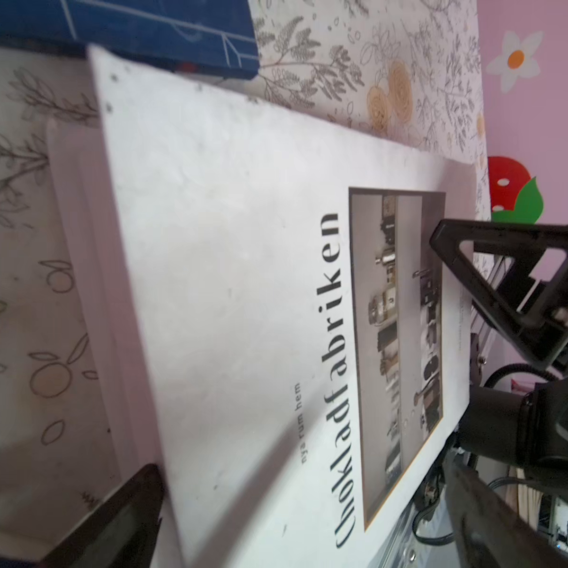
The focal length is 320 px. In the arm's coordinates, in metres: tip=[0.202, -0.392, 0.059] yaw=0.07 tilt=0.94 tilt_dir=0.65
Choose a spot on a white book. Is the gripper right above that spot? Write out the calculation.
White book: pixel (277, 308)
Where the gripper would land: (256, 459)
Gap right in the image ≈ 0.003 m
Gap up in the image ≈ 0.048 m
Image right, in the arm's axes = (cos(yaw), sin(yaw)) = (cos(0.07), sin(0.07)) = (0.998, 0.070)
Image up, in the arm's axes = (-sin(yaw), cos(yaw)) = (-0.070, 0.998)
Move = gap right × image right + gap up × image up = 0.003 × (0.998, 0.070) + 0.048 × (-0.070, 0.998) = (0.000, 0.048) m
Target = tip + move = (0.202, -0.392) + (0.000, 0.048) = (0.202, -0.344) m
Length of the move = √(0.000² + 0.048²) = 0.048 m
Lined up (within 0.02 m)? 0.048 ≥ 0.02, so no
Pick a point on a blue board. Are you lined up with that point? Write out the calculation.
Blue board: pixel (185, 34)
Where the gripper would land: (256, 459)
Gap right in the image ≈ -0.019 m
Gap up in the image ≈ 0.129 m
Image right, in the arm's axes = (cos(yaw), sin(yaw)) = (cos(0.07), sin(0.07)) = (0.998, 0.070)
Image up, in the arm's axes = (-sin(yaw), cos(yaw)) = (-0.070, 0.998)
Move = gap right × image right + gap up × image up = -0.019 × (0.998, 0.070) + 0.129 × (-0.070, 0.998) = (-0.028, 0.127) m
Target = tip + move = (0.202, -0.392) + (-0.028, 0.127) = (0.174, -0.265) m
Length of the move = √((-0.028)² + 0.127²) = 0.130 m
Lined up (within 0.02 m)? 0.130 ≥ 0.02, so no
